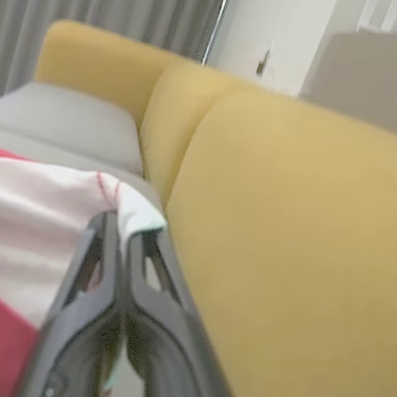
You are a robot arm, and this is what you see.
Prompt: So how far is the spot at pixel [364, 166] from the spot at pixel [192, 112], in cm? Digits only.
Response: 92.4

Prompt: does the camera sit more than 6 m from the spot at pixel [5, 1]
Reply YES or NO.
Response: NO

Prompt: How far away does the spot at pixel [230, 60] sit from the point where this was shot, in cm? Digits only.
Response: 265.8

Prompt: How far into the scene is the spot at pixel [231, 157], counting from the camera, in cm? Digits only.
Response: 99.8

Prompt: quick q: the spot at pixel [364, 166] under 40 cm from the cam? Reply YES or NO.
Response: NO

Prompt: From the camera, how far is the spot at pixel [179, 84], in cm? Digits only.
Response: 187.0

